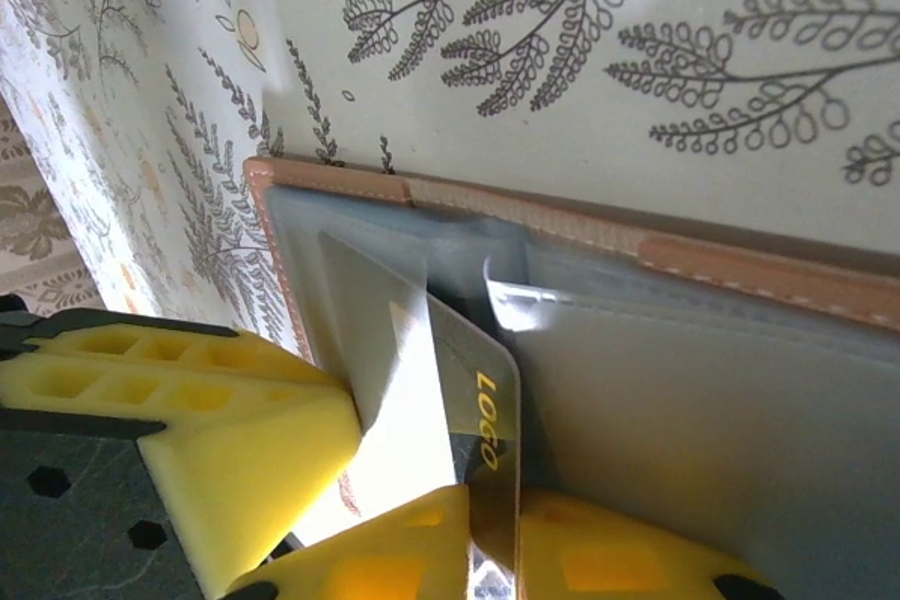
Prompt: how much sideways and how much vertical for the gripper to target the dark credit card at (486, 448)
Use m.
Response: left 0.001 and up 0.014

